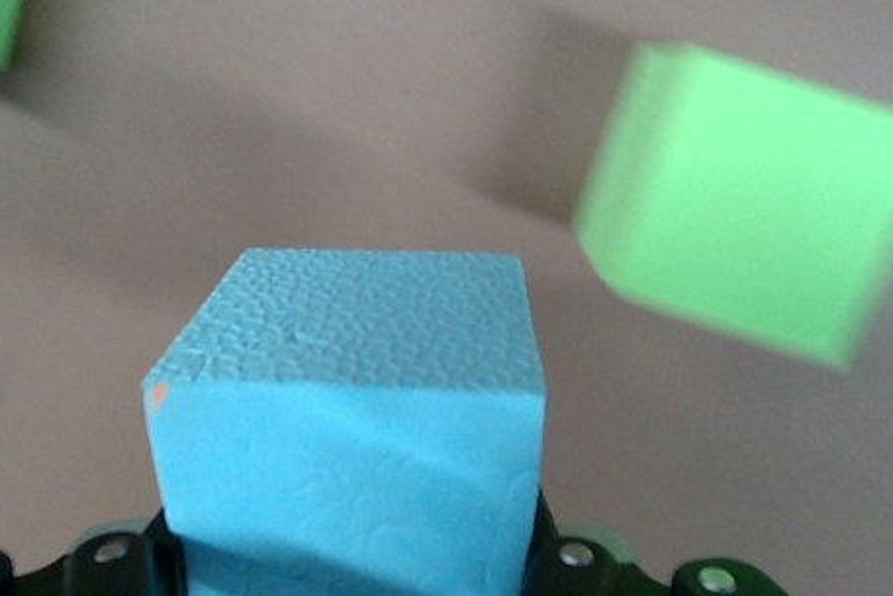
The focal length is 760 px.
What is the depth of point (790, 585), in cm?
26.6
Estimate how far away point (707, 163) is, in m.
0.175
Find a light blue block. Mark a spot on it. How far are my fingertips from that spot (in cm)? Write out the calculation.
Where the fingertips would meet: pixel (367, 507), depth ≈ 16.4 cm
Light blue block: pixel (345, 406), depth ≈ 10.5 cm
Ahead = object depth − fingertip depth = 10.5 − 16.4 = -5.9 cm
Right of the fingertips ≈ 0.1 cm
Down from the fingertips ≈ -3.6 cm
Distance = √(ahead² + right² + down²) = √((-5.9)² + 0.1² + (-3.6)²) = 6.9 cm
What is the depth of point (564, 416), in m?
0.258
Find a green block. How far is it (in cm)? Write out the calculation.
Position in the image: (754, 197)
Opposite edges: (714, 328), (797, 81)
Size in pixels = √((797 − 714)² + (328 − 81)²) = 261 px
Actual size ≈ 6.1 cm
Depth = focal length × actual size ÷ size in pixels = 760 × 6.1 ÷ 261 = 17.8 cm
